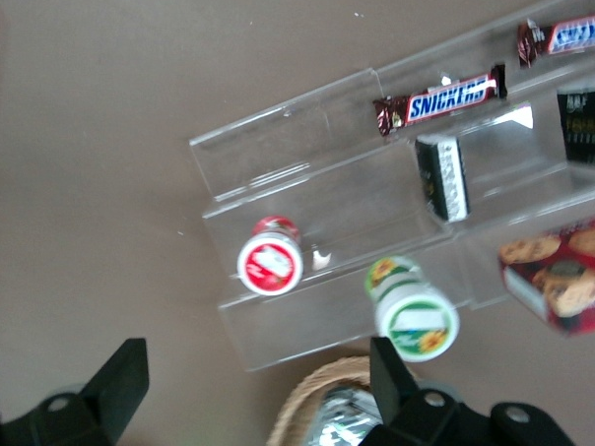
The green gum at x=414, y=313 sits 15.6 cm from the gripper's fingertips.
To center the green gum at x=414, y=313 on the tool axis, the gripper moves 10.2 cm to the right and 3.5 cm down.
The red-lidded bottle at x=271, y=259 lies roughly 17.6 cm from the fingertips.
